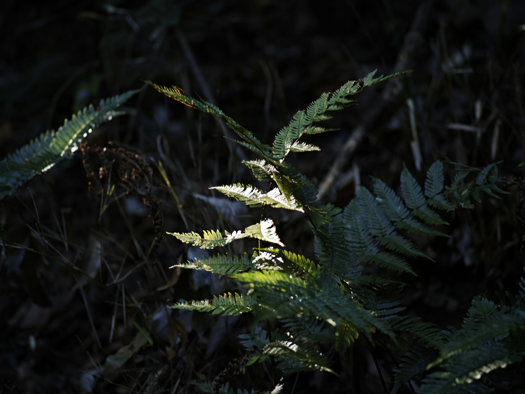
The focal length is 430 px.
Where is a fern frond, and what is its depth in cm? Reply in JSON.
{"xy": [217, 115], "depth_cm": 49.2}
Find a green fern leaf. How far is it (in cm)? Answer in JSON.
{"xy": [222, 305], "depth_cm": 54.0}
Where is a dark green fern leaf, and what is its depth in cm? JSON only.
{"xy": [221, 263], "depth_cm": 53.4}
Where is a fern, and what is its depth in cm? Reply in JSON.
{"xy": [337, 251], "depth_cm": 55.1}
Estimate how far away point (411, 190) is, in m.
0.651
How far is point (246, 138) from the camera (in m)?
0.498
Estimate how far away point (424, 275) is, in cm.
81.0
